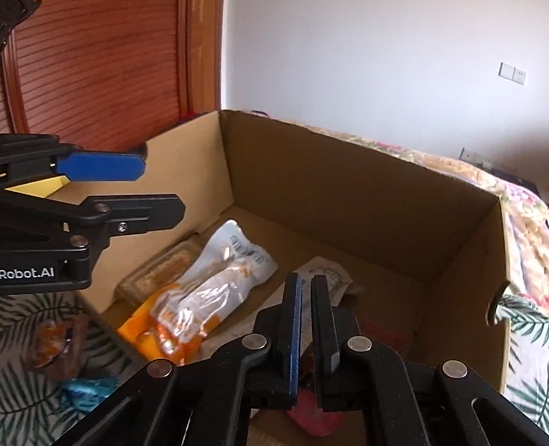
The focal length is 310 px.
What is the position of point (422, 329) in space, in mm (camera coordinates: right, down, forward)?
(127, 96, 235)

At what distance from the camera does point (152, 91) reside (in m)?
0.97

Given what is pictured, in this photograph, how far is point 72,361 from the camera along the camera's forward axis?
0.625ft

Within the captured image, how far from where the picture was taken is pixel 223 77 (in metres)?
2.09

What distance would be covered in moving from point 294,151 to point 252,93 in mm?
1982

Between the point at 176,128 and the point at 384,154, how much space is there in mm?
195

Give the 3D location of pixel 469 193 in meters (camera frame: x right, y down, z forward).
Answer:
(0.160, -0.023, 0.216)

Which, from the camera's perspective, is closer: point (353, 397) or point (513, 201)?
point (353, 397)

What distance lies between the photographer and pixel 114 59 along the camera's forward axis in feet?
2.53

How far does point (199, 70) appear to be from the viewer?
5.992 ft

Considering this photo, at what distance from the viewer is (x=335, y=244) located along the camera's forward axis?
32.5 cm

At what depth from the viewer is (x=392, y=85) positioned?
62.64 inches

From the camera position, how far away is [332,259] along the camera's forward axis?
1.039 feet

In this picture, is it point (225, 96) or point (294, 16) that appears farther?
point (225, 96)

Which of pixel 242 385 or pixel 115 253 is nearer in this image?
pixel 242 385

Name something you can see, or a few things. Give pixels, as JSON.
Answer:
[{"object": "leaf-print bed cover", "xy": [6, 420]}]

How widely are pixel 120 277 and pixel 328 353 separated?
245mm

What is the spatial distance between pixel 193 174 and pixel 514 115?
6.095 ft
